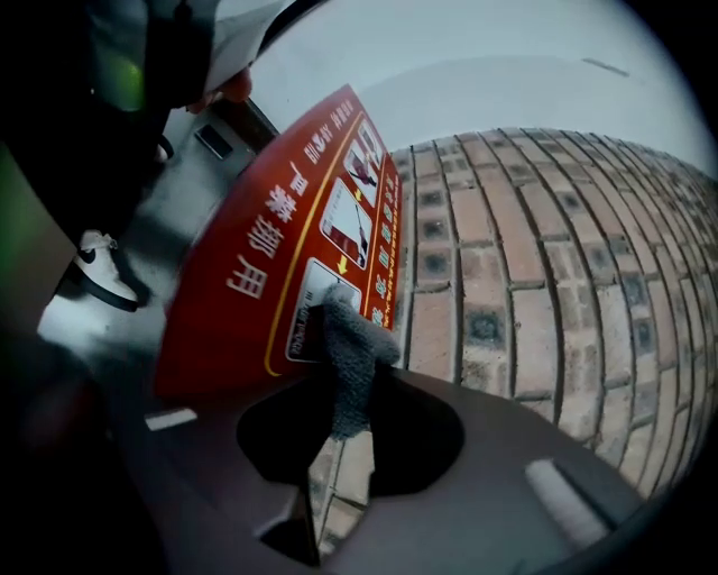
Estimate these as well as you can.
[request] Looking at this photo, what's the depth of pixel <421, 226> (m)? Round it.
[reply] 0.26 m
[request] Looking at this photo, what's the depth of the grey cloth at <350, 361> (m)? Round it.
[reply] 0.09 m
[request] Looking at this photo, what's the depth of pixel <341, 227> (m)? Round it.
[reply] 0.13 m
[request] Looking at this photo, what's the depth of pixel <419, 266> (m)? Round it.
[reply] 0.23 m
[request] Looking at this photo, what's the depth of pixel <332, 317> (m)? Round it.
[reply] 0.10 m
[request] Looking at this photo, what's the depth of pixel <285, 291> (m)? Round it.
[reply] 0.08 m
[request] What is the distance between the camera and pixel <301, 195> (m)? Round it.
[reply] 0.10 m
